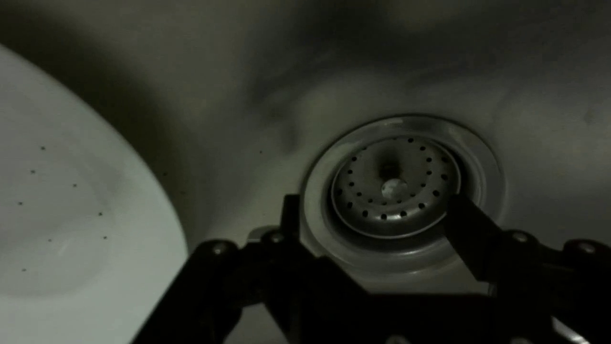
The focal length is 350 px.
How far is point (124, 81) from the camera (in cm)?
16.0
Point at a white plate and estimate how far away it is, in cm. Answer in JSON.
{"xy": [94, 247], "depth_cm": 20.3}
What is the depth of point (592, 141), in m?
0.177
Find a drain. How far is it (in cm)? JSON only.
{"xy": [395, 184], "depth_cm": 20.5}
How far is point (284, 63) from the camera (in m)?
0.155
